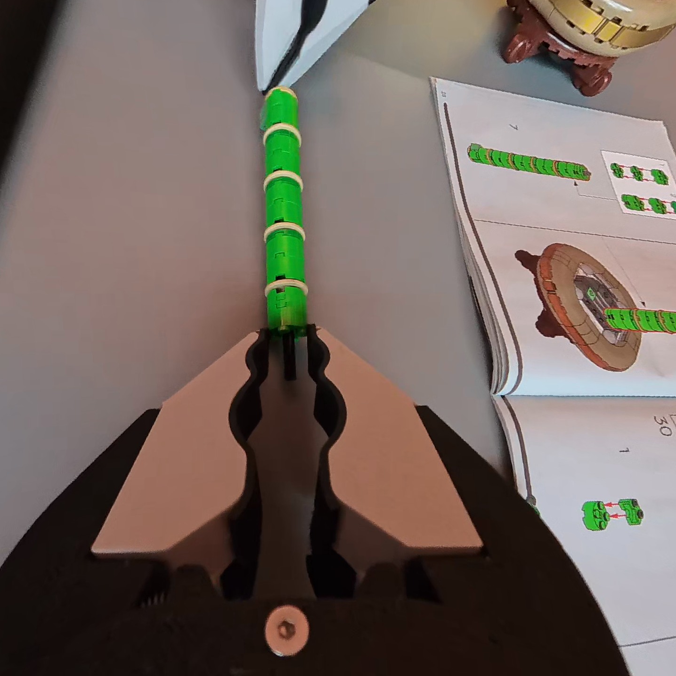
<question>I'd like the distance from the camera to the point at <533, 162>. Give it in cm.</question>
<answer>About 24.8 centimetres from the camera.</answer>
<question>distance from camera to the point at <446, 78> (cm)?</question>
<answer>It's roughly 25.3 centimetres from the lens.</answer>
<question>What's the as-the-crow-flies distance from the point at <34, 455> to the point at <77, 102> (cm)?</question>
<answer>15.5 centimetres or so.</answer>
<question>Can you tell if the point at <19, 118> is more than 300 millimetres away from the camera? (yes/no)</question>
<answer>no</answer>
